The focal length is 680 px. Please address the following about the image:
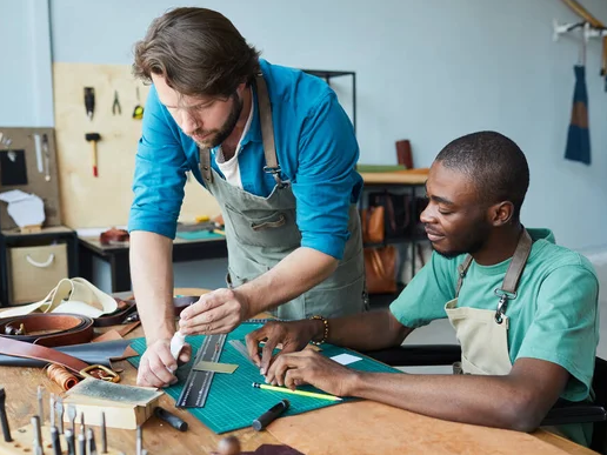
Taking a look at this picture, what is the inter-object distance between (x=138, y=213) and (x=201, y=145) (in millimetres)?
348

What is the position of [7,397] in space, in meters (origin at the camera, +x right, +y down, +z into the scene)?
(-0.62, 0.36, 1.43)

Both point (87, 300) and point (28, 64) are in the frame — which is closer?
point (87, 300)

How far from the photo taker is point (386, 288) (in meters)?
5.44

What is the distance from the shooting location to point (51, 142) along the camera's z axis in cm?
442

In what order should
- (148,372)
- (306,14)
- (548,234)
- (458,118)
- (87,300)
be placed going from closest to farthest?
(148,372), (548,234), (87,300), (306,14), (458,118)

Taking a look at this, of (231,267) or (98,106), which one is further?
(98,106)

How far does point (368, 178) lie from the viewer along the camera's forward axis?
5.23 metres

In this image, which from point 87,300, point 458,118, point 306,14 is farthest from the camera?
point 458,118

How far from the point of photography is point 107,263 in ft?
15.0

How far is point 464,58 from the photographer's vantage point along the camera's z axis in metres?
6.33

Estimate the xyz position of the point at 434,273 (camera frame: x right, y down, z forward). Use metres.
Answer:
(0.36, 0.13, 1.90)

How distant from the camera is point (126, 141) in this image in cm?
471

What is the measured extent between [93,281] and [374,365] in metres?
3.34

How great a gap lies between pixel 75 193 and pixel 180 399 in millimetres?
3466

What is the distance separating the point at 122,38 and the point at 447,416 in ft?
13.0

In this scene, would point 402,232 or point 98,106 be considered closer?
point 98,106

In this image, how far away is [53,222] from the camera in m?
4.46

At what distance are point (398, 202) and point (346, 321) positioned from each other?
3.60 metres

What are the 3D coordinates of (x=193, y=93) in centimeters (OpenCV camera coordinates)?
(-24, -30, 151)

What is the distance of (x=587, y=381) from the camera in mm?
1458

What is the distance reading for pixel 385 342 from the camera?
192cm

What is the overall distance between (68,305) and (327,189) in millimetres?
915
